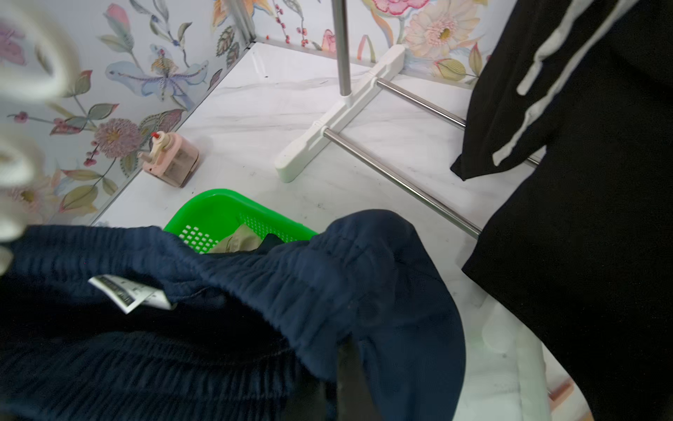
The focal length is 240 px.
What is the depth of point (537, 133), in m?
0.25
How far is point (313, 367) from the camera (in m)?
0.07
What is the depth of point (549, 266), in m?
0.24
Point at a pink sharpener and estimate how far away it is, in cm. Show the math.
Location: (172, 158)
Edges: (157, 177), (182, 137)
Size in the image = √((182 - 157)² + (177 - 137)²) = 47 px
True size ≈ 8.3 cm
Depth = focal length · true size / size in the image = 240 · 8.3 / 47 = 42.4 cm
